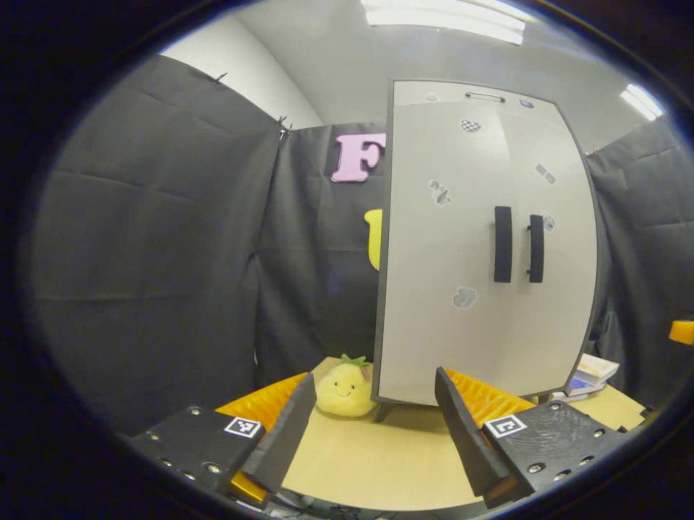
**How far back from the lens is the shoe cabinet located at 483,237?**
15.4 in from the camera.

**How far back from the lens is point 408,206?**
18.0 in from the camera.

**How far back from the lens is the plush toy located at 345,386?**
22.9 in from the camera.

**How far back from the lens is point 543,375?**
12.8 in from the camera.

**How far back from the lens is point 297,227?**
41.8 in from the camera.

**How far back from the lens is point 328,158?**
42.5 in from the camera.

